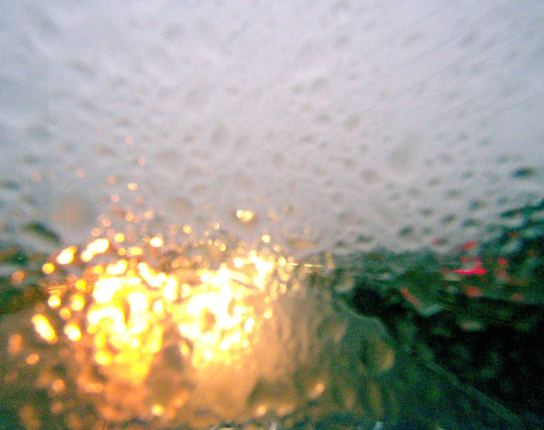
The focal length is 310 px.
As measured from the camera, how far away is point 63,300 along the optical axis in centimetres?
1600

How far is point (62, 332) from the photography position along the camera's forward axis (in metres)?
7.90

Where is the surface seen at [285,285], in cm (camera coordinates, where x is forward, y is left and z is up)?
(560, -26, -131)

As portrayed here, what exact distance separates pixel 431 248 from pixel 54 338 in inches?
2260

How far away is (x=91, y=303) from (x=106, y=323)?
6.84 meters

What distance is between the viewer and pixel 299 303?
36.6 ft

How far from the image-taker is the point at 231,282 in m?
17.7

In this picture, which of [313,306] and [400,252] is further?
[400,252]

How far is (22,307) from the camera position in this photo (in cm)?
1324

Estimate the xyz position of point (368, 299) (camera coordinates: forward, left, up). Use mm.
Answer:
(12035, -3911, -3374)

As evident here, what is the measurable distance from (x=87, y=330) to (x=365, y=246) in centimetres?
4644

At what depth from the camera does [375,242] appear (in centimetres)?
4978

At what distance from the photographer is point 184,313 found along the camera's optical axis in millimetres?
10565

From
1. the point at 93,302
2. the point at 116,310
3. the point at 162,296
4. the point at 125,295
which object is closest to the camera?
the point at 116,310

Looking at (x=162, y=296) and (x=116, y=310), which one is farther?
(x=162, y=296)

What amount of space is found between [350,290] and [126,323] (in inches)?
428

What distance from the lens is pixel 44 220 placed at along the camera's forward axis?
17336mm

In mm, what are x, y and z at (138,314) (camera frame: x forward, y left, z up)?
(10626, 4668, -3523)

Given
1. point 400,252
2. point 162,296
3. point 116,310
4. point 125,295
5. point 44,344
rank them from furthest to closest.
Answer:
point 400,252, point 125,295, point 162,296, point 116,310, point 44,344

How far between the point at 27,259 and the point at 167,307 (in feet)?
285

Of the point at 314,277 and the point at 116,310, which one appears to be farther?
the point at 314,277

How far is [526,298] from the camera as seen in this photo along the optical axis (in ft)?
14.1

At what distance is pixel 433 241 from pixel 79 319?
5606cm
